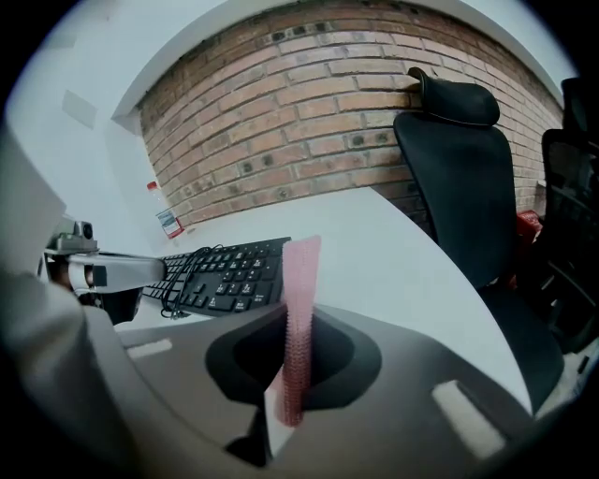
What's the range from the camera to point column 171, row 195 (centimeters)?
53.1 cm
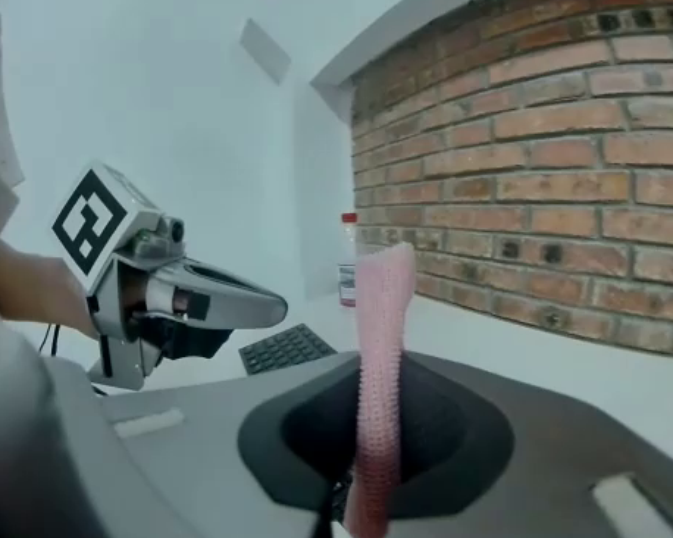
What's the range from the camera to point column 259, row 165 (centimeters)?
68.4 cm
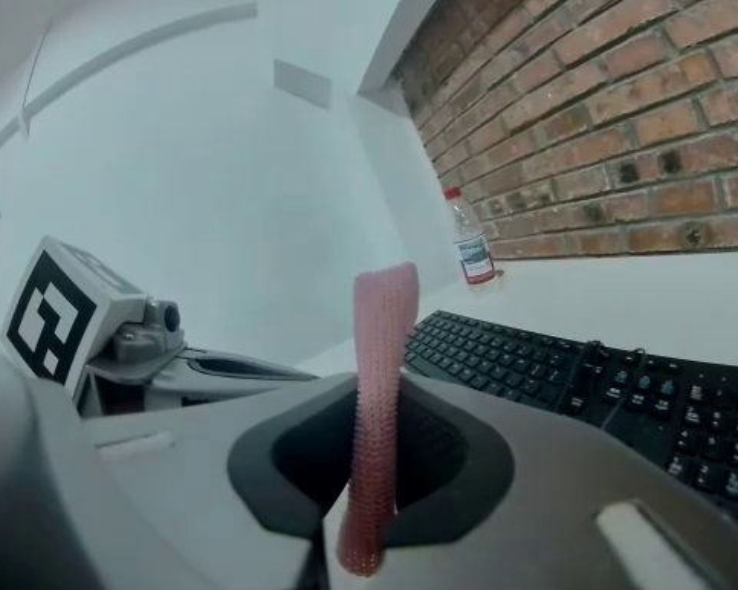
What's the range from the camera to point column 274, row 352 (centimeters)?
70.5 cm
